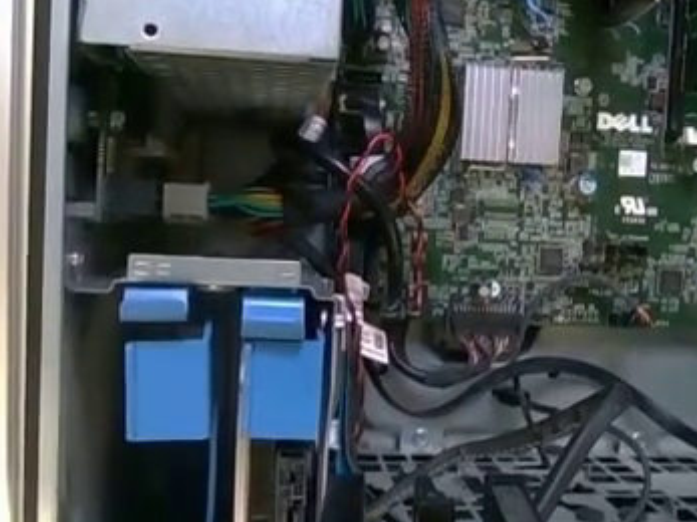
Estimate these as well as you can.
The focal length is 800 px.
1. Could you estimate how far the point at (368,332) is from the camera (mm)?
299mm.
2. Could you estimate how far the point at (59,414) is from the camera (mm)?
192mm.
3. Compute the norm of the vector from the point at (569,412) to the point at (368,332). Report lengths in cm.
11.8cm.
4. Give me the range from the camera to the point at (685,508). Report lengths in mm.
300mm.
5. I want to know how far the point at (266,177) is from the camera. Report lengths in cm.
33.4cm.
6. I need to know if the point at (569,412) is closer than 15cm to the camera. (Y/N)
N.
